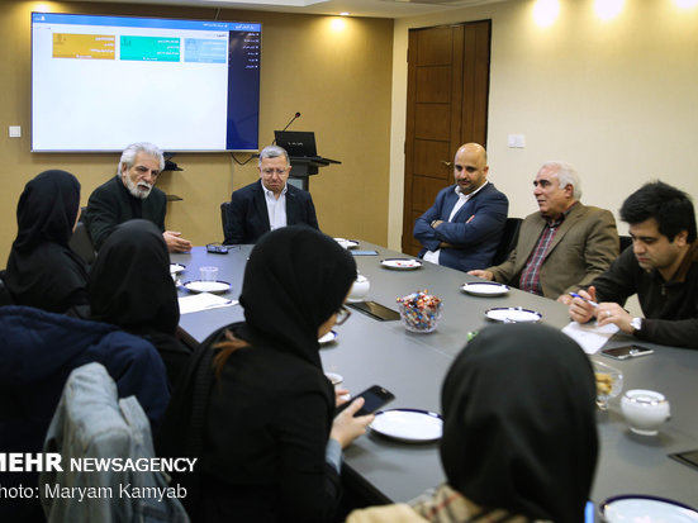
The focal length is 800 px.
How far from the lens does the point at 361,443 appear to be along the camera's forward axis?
1.92 m

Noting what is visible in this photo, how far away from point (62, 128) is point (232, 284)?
4.06 m

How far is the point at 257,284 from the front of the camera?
1.79m

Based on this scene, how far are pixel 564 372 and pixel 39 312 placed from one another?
1462 mm

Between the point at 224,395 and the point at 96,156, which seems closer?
the point at 224,395

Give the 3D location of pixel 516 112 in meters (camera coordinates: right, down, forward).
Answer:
(1.44, -1.29, 6.90)

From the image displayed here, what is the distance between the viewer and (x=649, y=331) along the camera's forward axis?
272 cm

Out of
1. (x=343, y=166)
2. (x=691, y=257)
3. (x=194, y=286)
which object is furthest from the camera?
(x=343, y=166)

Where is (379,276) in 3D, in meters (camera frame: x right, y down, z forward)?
(0.15, 0.08, 3.98)

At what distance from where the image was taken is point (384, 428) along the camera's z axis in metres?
1.96

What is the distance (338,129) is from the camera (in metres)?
8.21

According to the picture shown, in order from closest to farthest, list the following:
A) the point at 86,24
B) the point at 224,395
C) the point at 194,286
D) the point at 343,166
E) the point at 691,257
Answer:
the point at 224,395 → the point at 691,257 → the point at 194,286 → the point at 86,24 → the point at 343,166

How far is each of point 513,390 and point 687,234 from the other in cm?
199

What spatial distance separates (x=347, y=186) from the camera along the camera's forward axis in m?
8.39

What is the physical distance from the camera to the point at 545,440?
101 centimetres

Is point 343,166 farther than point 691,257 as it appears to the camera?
Yes

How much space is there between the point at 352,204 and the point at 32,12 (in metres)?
3.53

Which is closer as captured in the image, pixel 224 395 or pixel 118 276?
pixel 224 395

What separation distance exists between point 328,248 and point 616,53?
4.82 metres

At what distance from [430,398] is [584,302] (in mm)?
987

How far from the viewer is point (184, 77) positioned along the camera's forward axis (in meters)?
7.33

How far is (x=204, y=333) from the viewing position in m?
2.85

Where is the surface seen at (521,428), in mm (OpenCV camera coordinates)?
(218, 211, 1010)
